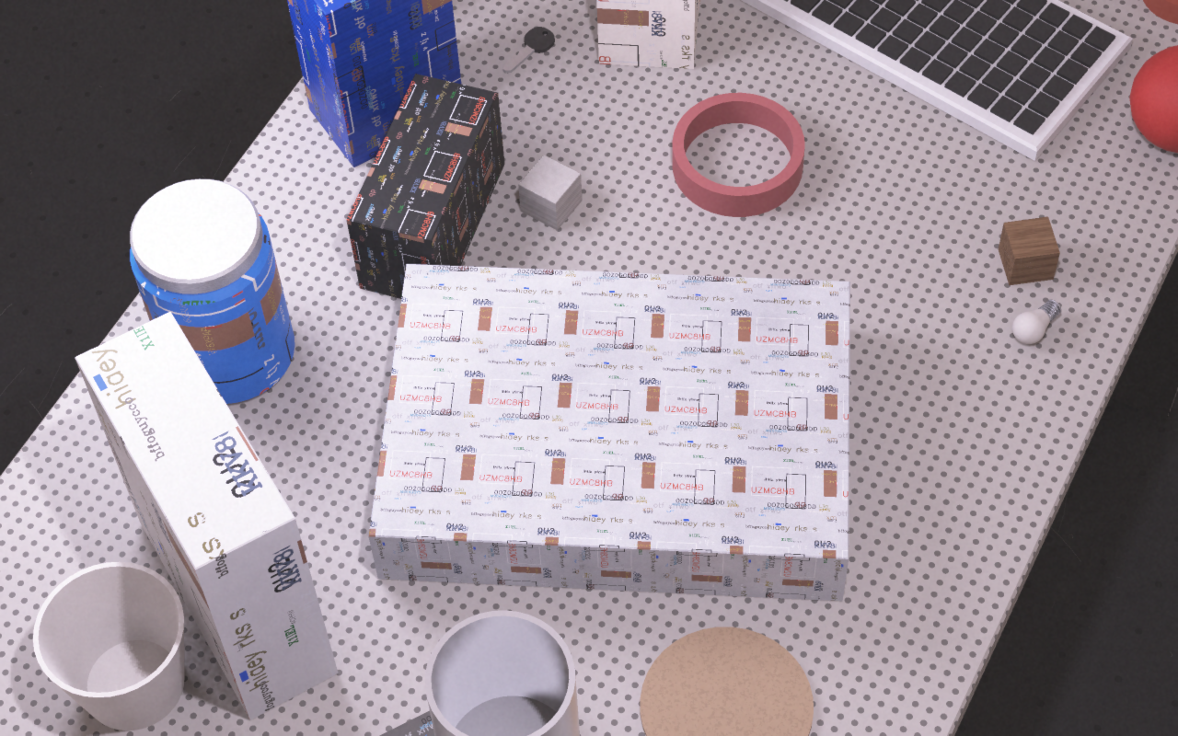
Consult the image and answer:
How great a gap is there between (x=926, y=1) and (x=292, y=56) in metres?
1.135

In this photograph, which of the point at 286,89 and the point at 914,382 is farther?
the point at 286,89

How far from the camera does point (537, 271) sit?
1459mm

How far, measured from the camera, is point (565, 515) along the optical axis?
4.457ft

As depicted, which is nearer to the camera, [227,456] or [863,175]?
[227,456]

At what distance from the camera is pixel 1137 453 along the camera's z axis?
2.273m

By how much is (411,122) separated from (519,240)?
4.42 inches

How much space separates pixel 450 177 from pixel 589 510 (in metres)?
0.257

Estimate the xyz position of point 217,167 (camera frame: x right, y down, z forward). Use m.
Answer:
(-0.415, -0.224, 2.509)

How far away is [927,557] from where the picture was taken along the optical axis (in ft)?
4.590

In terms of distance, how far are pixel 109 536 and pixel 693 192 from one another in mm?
456

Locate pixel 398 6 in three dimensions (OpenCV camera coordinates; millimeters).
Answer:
(-126, -239, 1483)

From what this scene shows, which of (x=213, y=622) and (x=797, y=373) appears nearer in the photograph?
(x=213, y=622)

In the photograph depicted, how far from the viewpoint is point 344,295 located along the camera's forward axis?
1521 millimetres

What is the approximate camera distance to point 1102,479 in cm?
225.7

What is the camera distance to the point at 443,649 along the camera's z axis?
1.058m

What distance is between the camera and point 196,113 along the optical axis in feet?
8.376
